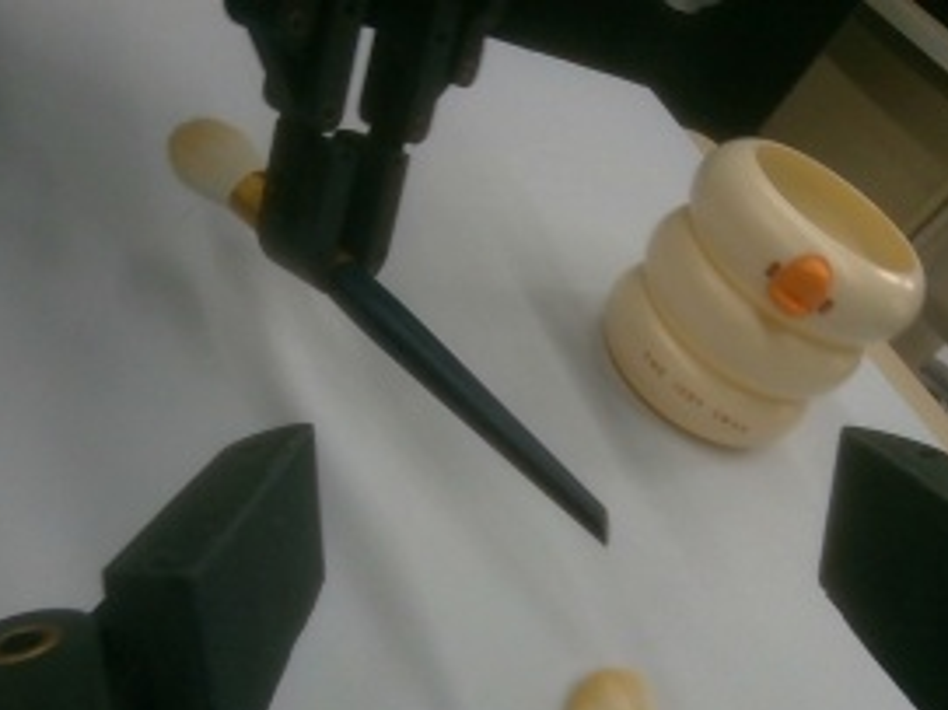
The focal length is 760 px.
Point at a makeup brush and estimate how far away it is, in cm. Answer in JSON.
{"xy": [211, 152], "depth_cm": 23.1}
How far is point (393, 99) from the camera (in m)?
0.21
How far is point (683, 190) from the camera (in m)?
0.51
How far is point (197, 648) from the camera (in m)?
0.07
